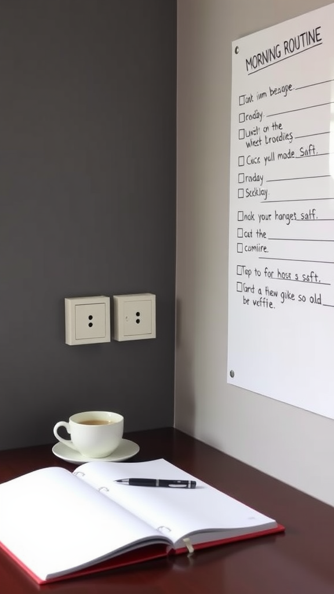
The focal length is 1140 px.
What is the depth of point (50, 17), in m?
2.036
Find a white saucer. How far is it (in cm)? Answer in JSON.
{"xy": [113, 457], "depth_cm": 199.0}
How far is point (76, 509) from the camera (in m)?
1.715
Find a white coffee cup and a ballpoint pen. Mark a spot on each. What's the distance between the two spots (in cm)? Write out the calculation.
White coffee cup: at (93, 432), depth ≈ 195.3 cm
Ballpoint pen: at (158, 483), depth ≈ 184.0 cm
Offset across the image ≈ 13.2 cm
Depth offset = 195.3 - 184.0 = 11.3 cm
Total distance = sqrt(offset across the image^2 + depth offset^2) = sqrt(13.2^2 + 11.3^2) = 17.4 cm
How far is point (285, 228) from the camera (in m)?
1.875
